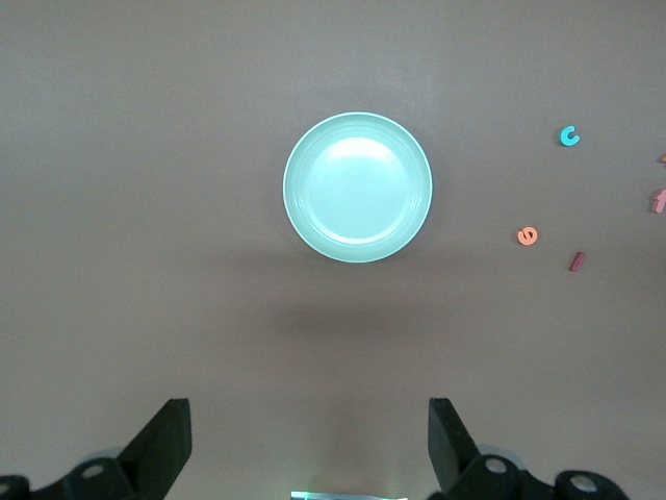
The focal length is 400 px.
1. Judging by the image, how wide do you think the plate is in millimeters? Reply in plain English.
It's about 195mm across.
